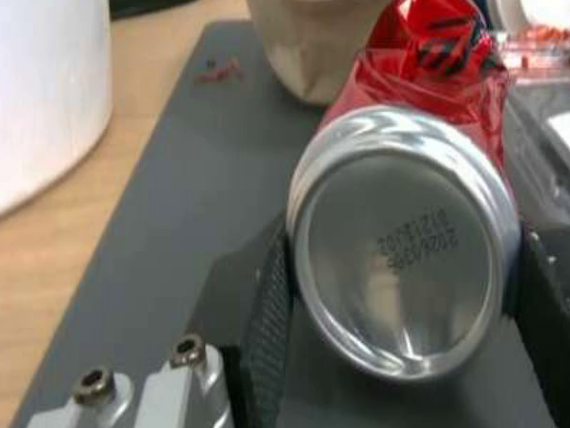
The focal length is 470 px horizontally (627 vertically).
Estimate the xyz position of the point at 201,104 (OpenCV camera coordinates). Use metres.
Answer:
(-0.048, -0.048, 0.285)

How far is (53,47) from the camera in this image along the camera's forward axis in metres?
0.20

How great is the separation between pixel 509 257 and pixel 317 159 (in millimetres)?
47

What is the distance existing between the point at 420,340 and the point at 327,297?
0.02m

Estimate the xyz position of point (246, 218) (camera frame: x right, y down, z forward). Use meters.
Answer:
(-0.015, 0.001, 0.196)

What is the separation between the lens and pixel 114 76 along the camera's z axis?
0.33 meters

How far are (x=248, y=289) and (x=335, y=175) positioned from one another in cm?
2.8

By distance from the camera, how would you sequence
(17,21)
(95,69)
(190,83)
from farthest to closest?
(190,83)
(95,69)
(17,21)

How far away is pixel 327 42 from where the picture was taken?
226 millimetres

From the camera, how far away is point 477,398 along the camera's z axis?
0.12 metres

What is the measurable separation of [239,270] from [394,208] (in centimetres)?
3.6

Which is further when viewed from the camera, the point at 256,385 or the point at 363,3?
the point at 363,3

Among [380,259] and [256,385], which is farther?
[380,259]

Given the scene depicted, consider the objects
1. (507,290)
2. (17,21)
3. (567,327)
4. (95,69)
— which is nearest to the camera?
(567,327)

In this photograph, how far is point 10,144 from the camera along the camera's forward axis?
201 mm

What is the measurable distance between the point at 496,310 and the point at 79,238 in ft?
0.53

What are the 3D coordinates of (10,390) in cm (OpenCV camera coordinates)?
(-7.8, 3.8, 14.7)

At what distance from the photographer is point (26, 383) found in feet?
0.49

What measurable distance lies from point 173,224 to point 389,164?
116 millimetres

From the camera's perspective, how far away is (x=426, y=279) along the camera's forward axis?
10.7cm

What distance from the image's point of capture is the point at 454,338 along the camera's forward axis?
0.353 feet

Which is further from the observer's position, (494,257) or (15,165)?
(15,165)

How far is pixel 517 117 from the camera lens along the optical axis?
217 millimetres
